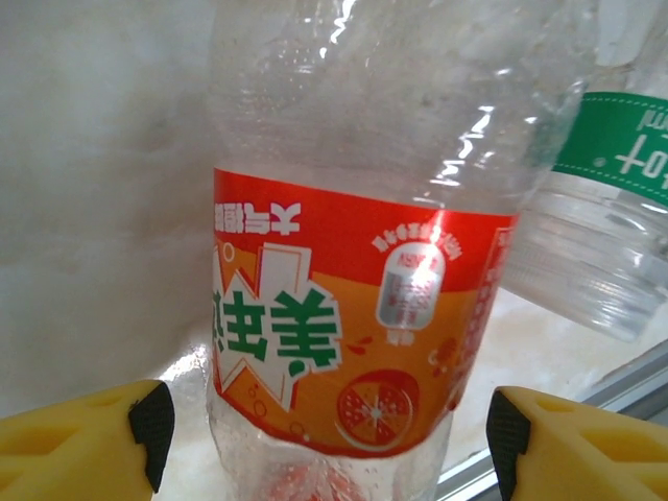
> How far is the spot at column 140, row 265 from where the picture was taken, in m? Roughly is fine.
Seen from the camera, the spot at column 140, row 265 lies at a depth of 0.10 m.
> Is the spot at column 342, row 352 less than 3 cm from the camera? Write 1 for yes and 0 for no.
0
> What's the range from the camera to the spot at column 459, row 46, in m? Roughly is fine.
Along the camera's viewing axis, the spot at column 459, row 46 is 0.11 m out.
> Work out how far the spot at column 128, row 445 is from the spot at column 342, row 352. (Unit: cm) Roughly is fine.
The distance from the spot at column 128, row 445 to the spot at column 342, row 352 is 5 cm.
